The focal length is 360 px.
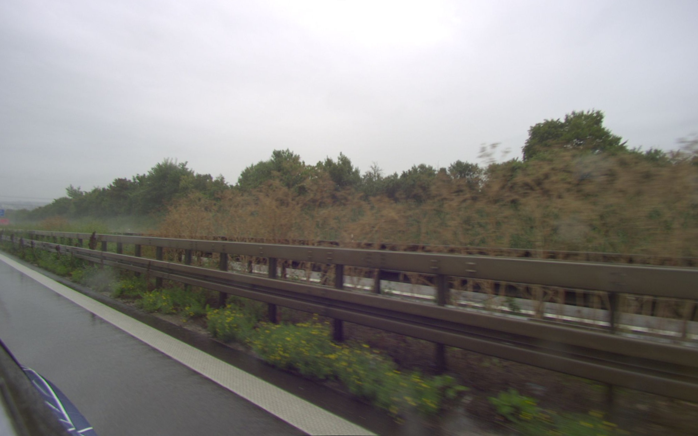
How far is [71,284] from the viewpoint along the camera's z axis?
943cm

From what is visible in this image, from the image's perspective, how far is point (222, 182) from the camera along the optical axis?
65142 mm

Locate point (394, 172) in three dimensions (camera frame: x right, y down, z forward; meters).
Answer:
(5.20, -4.33, 36.66)

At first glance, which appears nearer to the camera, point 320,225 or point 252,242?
point 252,242

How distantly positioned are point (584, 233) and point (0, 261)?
20.1 m

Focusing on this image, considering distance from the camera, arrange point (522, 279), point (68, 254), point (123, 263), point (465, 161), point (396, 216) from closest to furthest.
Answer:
point (522, 279) → point (396, 216) → point (123, 263) → point (68, 254) → point (465, 161)

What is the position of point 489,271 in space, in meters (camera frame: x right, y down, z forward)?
(1.18, 0.43, 2.94)

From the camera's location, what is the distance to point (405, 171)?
38417mm

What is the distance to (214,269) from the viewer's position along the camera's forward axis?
11554mm

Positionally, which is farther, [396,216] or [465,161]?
[465,161]

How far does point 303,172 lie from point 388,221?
45174 millimetres

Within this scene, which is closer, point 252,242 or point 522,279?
point 522,279

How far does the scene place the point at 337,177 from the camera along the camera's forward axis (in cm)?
4172

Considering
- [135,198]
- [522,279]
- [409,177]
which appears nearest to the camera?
[522,279]

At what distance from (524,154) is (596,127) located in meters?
6.17

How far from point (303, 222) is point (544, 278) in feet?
124

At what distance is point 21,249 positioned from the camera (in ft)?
54.4

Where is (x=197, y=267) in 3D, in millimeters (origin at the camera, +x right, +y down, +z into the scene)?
(-4557, 1555, 11326)

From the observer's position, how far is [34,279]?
9961 mm

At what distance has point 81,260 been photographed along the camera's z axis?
450 inches

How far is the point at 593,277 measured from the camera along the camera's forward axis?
2.47 m

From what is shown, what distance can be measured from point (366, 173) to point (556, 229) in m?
36.9

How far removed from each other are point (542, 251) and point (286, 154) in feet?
165
